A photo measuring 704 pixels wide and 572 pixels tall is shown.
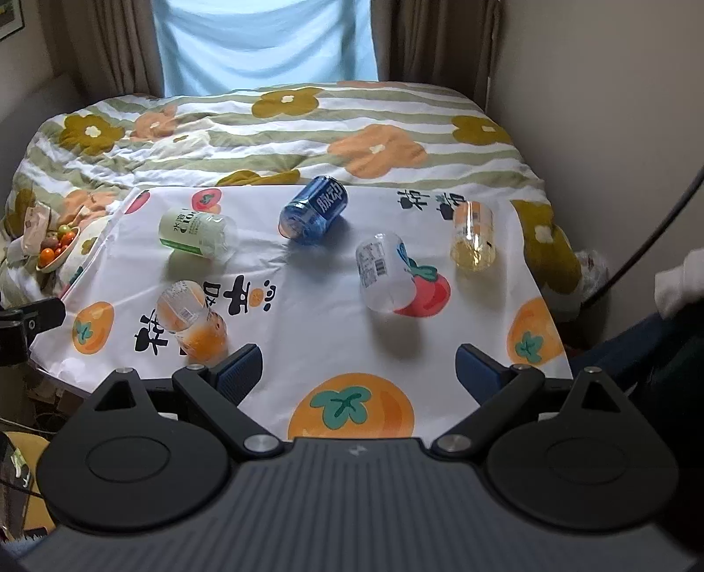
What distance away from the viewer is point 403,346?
1.187ft

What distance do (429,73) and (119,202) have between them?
1.417 metres

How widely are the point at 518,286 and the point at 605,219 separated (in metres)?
0.611

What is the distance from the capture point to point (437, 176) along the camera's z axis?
2.709 feet

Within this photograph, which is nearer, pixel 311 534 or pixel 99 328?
pixel 311 534

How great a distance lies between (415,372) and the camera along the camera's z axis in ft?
1.121

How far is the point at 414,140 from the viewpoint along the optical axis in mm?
957

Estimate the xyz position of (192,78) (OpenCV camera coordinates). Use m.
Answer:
(-0.876, -1.028, 1.385)

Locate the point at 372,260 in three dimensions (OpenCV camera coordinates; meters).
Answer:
(0.019, -0.011, 0.366)

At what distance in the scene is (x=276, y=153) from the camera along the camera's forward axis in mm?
921

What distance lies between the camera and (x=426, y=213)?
495 millimetres

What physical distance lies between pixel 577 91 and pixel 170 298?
111.7 centimetres

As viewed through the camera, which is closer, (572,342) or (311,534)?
(311,534)

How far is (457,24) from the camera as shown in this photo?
112.3 centimetres

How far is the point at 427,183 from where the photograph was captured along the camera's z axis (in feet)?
2.653

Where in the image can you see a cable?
(633,255)

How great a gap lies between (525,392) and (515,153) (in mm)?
982

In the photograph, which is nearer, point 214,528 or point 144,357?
point 214,528
